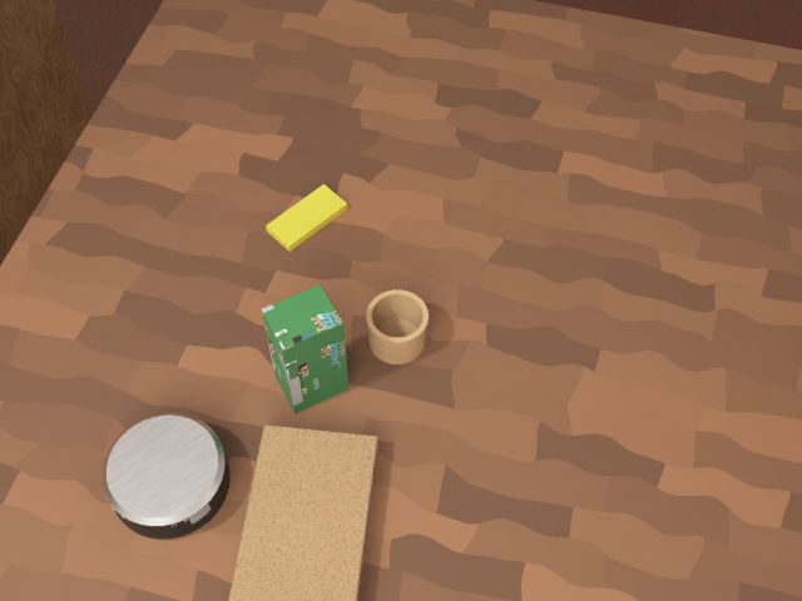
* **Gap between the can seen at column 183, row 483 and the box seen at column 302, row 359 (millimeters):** 60
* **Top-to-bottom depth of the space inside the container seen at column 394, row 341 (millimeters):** 34
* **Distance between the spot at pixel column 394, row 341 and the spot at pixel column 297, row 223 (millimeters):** 159
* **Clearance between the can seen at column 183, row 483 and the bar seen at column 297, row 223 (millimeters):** 179
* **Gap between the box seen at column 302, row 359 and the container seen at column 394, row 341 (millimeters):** 30
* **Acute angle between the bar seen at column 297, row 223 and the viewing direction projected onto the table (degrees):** 45
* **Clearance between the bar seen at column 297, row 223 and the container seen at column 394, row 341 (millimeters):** 102
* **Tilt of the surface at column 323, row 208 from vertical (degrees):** 90
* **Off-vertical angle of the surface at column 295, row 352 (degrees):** 0
